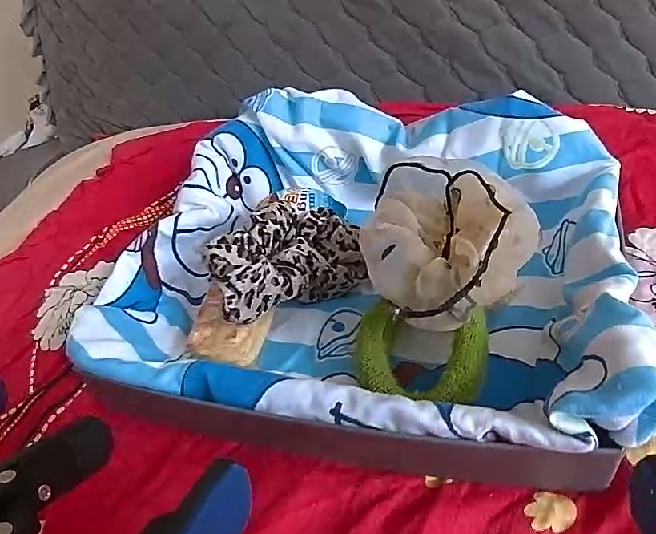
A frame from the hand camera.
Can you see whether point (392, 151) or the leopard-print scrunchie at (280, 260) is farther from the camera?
point (392, 151)

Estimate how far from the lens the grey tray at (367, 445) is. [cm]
roughly 19.6 cm

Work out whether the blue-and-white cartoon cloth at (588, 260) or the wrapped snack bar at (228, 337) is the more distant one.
the wrapped snack bar

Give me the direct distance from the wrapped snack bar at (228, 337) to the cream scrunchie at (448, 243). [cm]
roughly 12.5 cm

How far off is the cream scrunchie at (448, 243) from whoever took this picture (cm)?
roughly 21.9 cm

